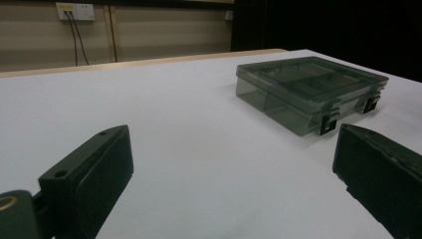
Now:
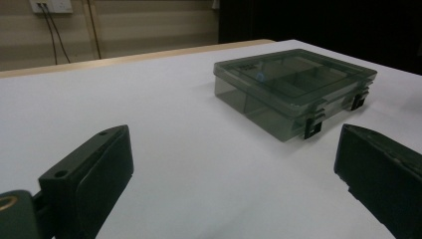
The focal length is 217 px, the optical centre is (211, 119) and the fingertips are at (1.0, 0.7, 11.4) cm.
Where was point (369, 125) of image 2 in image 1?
[376, 127]
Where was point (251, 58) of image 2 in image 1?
[270, 62]
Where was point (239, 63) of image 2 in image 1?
[260, 66]
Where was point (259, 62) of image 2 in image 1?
[277, 66]
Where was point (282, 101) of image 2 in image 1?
[301, 98]
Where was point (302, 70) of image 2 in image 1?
[317, 74]
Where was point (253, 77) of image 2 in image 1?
[274, 78]
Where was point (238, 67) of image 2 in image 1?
[259, 69]
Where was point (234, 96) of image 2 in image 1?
[254, 96]
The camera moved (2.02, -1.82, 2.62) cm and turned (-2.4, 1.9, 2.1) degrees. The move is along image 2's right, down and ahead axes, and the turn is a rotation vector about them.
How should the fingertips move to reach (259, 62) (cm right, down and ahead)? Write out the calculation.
Match in image 1: (277, 66)
Lens distortion: small
Corrected for the turn = (277, 66) rotated by (2.4, -1.9, -2.1) degrees = (268, 55)
Parallax in x = 268 − 259 = 9 px, too small to triangulate
Depth by eye ≈ 33.3 cm
Right of the camera = (x − centre x) × depth / focal length = (259 − 211) × 33.3 / 217 = 7.4 cm
Down from the camera = (y − centre y) × depth / focal length = (62 − 119) × 33.3 / 217 = -8.7 cm
From the fingertips = (right, down, depth) − fingertips = (7.4, -8.7, 33.3) − (1.0, 0.7, 11.4) = (6.4, -9.4, 21.9) cm
Would the fingertips close on that exact spot? no
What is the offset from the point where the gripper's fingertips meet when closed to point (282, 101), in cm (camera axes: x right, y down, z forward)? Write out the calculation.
Match in image 1: (301, 98)
Lens distortion: small
Corrected for the turn = (301, 98) rotated by (2.4, -1.9, -2.1) degrees = (292, 86)
Parallax in y = 86 − 101 = -15 px
Pixels from centre = 86 − 119 = -33 px
Depth = (focal length × move down − pixels from centre × move ahead) / parallax = (217 × (-1.82) − (-33) × 2.62) / (-15) = (-394.94 − (-86.46)) / (-15) = -308.48 / (-15) = 20.6 cm
Right of the camera = (x − centre x) × depth / focal length = (282 − 211) × 20.6 / 217 = 6.7 cm
Down from the camera = (y − centre y) × depth / focal length = (101 − 119) × 20.6 / 217 = -1.7 cm
From the fingertips = (right, down, depth) − fingertips = (6.7, -1.7, 20.6) − (1.0, 0.7, 11.4) = (5.7, -2.4, 9.2) cm
Would the fingertips close on that exact spot? no
